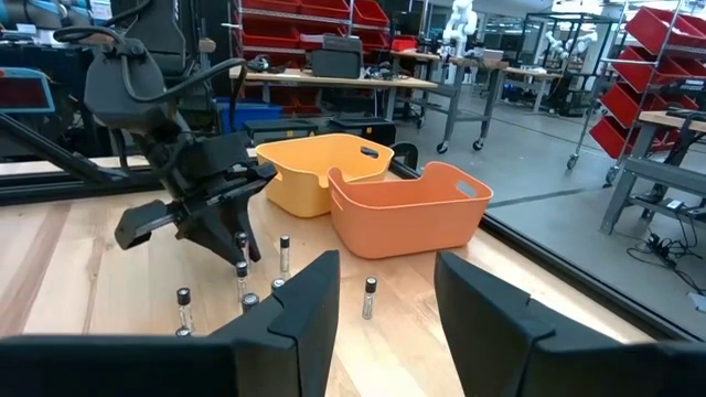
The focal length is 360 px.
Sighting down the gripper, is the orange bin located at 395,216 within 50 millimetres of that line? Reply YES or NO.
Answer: NO
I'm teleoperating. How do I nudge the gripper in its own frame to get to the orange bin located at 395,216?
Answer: right: 35 millimetres, then down: 109 millimetres, then forward: 289 millimetres
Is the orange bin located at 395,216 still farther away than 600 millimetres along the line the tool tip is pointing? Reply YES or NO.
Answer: NO
